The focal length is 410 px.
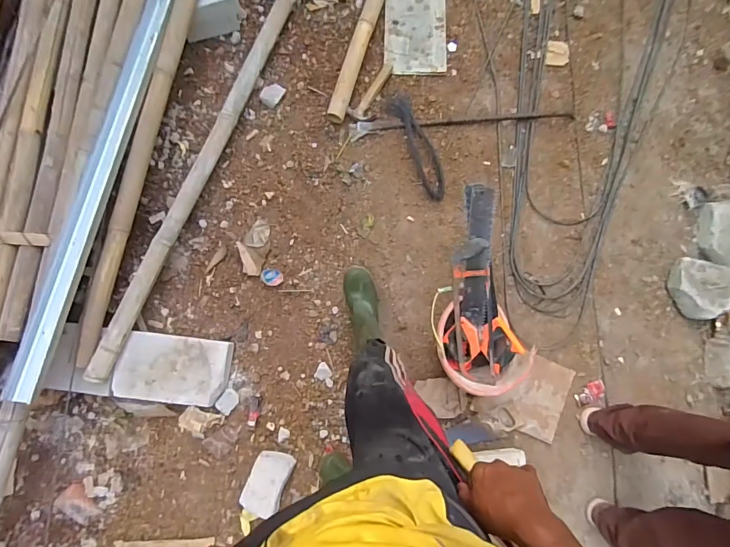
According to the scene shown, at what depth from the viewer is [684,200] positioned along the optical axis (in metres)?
1.476

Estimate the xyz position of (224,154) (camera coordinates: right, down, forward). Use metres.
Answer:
(-0.487, -0.412, 1.418)

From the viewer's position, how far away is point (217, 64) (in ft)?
4.771

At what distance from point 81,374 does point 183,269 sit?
0.414 m

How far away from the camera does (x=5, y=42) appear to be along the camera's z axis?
1.210 m

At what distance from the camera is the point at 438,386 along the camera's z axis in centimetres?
131.5

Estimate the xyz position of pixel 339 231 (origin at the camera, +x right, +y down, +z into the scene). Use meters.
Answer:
(-0.089, -0.146, 1.408)

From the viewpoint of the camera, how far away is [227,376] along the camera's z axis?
4.243 ft

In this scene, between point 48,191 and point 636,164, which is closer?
point 48,191

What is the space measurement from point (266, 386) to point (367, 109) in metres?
1.011

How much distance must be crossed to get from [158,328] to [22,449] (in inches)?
20.48

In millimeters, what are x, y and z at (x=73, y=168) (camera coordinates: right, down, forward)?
(-842, -304, 1186)

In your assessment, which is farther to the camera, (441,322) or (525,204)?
(525,204)

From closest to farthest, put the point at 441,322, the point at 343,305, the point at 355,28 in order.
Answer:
the point at 441,322
the point at 343,305
the point at 355,28

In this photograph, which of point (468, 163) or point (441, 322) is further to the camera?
point (468, 163)

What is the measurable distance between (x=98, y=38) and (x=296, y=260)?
2.970 feet

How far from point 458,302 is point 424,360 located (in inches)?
10.38

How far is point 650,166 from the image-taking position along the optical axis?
1.494m

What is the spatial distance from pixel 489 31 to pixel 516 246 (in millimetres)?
828

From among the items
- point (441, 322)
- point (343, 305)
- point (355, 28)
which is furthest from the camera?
point (355, 28)

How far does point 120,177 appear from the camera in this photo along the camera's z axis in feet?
3.981

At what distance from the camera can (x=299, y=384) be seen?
4.308ft

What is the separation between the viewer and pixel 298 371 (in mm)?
1326
